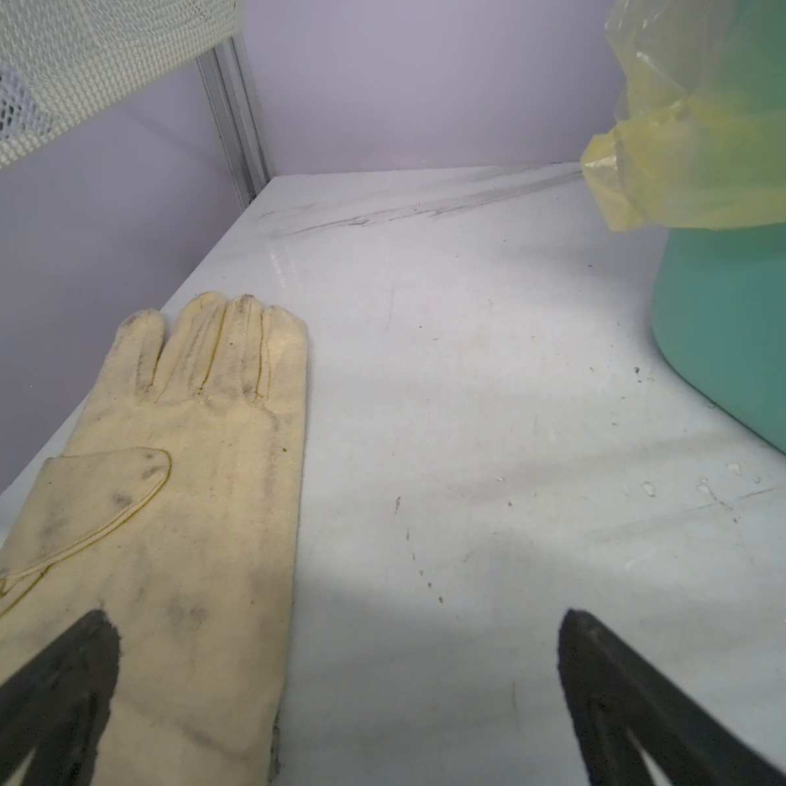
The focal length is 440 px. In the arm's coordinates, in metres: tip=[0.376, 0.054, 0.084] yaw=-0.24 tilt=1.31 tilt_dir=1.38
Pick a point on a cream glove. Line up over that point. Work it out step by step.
Cream glove: at (167, 509)
Where the gripper would land: (375, 726)
Error right in the image ≈ -0.087 m
Error up in the image ≈ 0.079 m
Image right, in the arm's axes = (cos(yaw), sin(yaw)) = (cos(-0.24), sin(-0.24)) = (0.971, -0.238)
Image up, in the arm's axes = (-sin(yaw), cos(yaw)) = (0.238, 0.971)
Move = error right × image right + error up × image up = -0.087 × (0.971, -0.238) + 0.079 × (0.238, 0.971) = (-0.066, 0.097) m
Goal = tip + move = (0.376, 0.054) + (-0.066, 0.097) = (0.310, 0.151) m
Length of the move = √((-0.066)² + 0.097²) = 0.117 m
Already lined up (within 0.02 m)? 0.117 ≥ 0.02, so no
